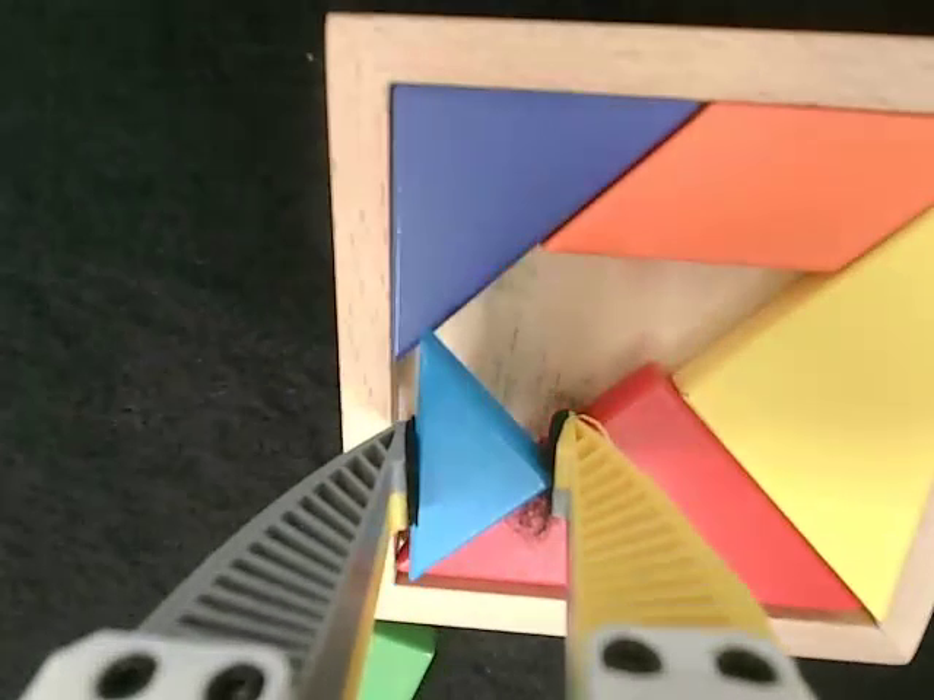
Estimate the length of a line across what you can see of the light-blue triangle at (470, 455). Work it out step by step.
Physical size ~ 2.4 cm
Edge pixels: (414, 456), (543, 454)
Apparent size = sqrt((543 - 414)**2 + (456 - 454)**2) = 129 px
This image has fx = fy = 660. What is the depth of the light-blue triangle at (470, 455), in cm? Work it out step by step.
Depth = focal length * physical size / apparent size = 660 * 2.4 / 129 = 12.3 cm
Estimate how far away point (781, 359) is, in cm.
11.5
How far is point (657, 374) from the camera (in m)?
0.122
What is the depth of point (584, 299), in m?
0.120
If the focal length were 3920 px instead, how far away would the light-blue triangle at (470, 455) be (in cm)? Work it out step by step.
Depth = focal length * physical size / apparent size = 3920 * 2.4 / 129 = 72.9 cm
